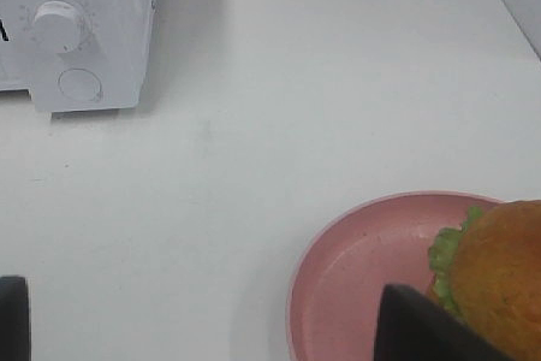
Input: Give the straight-line distance between the pink plate at x=352, y=320 and the tool tip. Give it in inches. A rough figure will do. Spell it out.
Output: Eleven inches.
Input: How far back from the lens is the burger at x=527, y=290? Give it in inches. A rough figure will do. Spell it out.
Output: Eleven inches.
Input: Left/right offset of the burger at x=527, y=290 with respect to the end effector? Give it in inches. A rough figure will do. Spell it out.
Output: Right by six inches.
